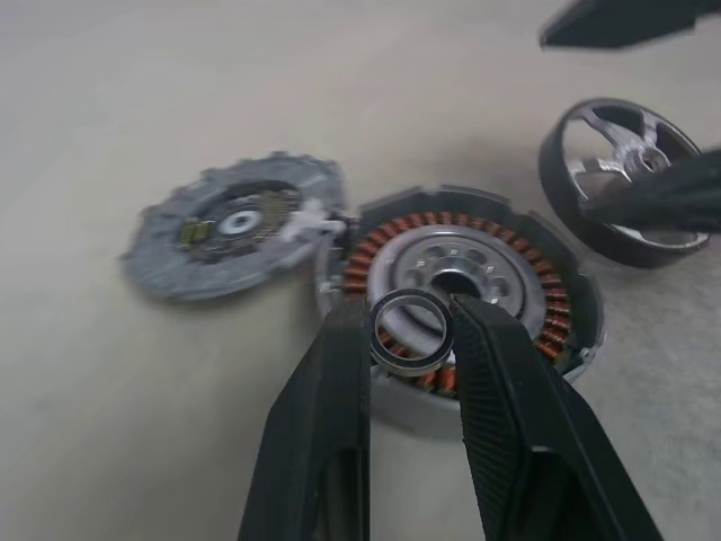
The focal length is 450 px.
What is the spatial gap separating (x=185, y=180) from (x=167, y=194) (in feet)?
0.036

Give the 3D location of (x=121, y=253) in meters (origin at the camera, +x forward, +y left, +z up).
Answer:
(0.171, 0.092, 0.008)

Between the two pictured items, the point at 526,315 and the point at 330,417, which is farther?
the point at 526,315

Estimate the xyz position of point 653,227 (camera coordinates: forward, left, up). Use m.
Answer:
(0.128, -0.085, 0.013)

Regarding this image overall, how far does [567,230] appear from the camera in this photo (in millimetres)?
186

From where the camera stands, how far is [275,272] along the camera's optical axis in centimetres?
14.5

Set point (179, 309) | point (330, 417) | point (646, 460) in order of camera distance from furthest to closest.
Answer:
point (179, 309)
point (646, 460)
point (330, 417)

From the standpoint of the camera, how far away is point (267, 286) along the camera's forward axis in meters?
0.167

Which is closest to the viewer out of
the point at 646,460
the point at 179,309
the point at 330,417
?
the point at 330,417

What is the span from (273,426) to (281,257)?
8.4cm

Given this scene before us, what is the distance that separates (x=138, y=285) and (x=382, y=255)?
9.0 cm

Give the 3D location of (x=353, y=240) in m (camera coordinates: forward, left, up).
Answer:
(0.155, 0.003, 0.011)

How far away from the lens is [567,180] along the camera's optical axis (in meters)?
0.176

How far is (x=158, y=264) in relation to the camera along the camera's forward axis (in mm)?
159

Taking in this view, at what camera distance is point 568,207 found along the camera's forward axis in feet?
0.588

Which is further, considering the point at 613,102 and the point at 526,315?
the point at 613,102

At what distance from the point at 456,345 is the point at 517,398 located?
27 millimetres

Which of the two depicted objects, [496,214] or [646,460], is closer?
[646,460]

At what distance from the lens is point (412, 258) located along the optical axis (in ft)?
0.491

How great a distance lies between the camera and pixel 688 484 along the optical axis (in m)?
0.122

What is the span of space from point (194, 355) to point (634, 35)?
0.184m

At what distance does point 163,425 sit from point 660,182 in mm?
157

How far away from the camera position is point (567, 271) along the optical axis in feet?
0.492
